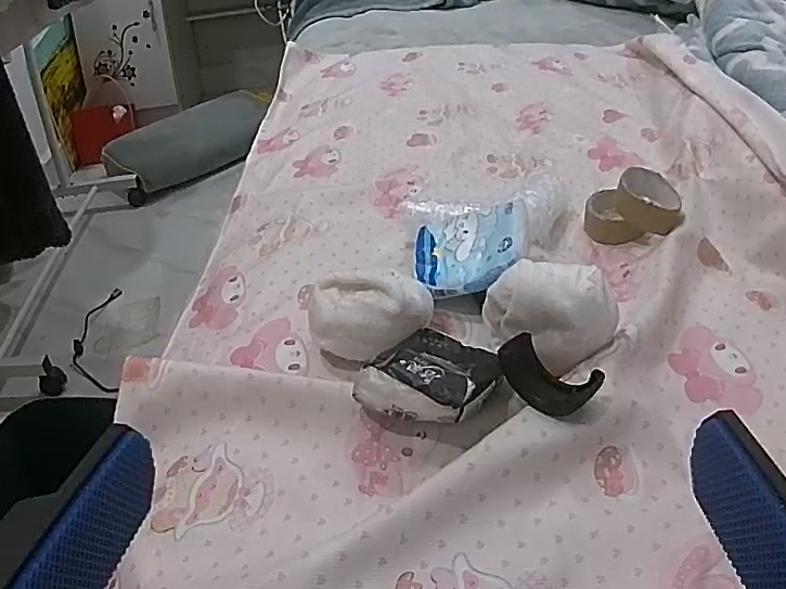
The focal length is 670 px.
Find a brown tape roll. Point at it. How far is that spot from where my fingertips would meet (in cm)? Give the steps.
Where the fingertips would meet: pixel (426, 412), depth: about 12.9 cm
Brown tape roll: pixel (630, 205), depth: about 44.4 cm
Forward = object depth - fingertip depth = 44.4 - 12.9 = 31.5 cm
Right of the fingertips: about 14.3 cm
Down from the fingertips: about -5.2 cm
Total distance = sqrt(forward^2 + right^2 + down^2) = sqrt(31.5^2 + 14.3^2 + (-5.2)^2) = 35.0 cm
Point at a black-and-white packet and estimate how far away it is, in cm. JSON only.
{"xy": [428, 373], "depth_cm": 29.4}
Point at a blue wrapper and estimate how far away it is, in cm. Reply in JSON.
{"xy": [467, 253], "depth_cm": 40.8}
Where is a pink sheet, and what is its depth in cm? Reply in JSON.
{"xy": [423, 516], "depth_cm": 25.6}
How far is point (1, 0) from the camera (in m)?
1.04
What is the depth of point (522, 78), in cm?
77.1
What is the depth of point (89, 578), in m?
0.08
